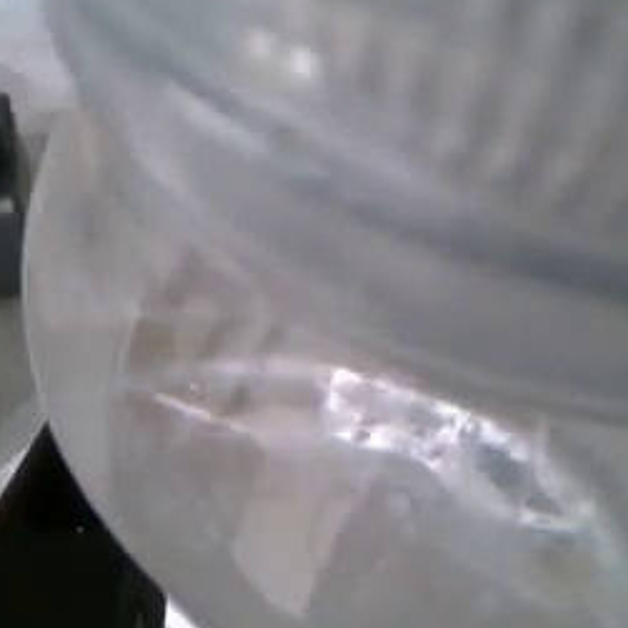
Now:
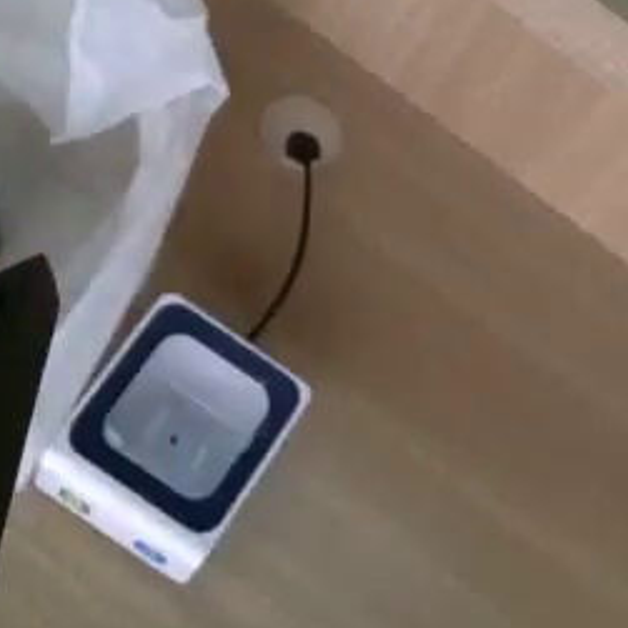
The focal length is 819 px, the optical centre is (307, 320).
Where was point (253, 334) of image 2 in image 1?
hidden
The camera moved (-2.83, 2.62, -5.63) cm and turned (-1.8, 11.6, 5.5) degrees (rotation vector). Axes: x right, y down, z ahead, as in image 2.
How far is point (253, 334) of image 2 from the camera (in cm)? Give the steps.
Match in image 1: hidden, so can't triangulate
Estimated depth ≈ 48.1 cm
